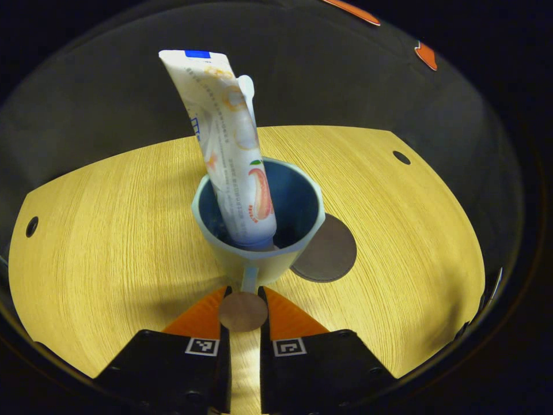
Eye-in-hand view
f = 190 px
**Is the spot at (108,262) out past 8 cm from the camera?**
Yes.

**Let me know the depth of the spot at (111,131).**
Maybe 19.6 cm.

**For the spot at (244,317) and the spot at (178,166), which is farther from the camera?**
The farther one is the spot at (178,166).

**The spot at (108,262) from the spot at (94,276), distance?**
roughly 3.4 cm

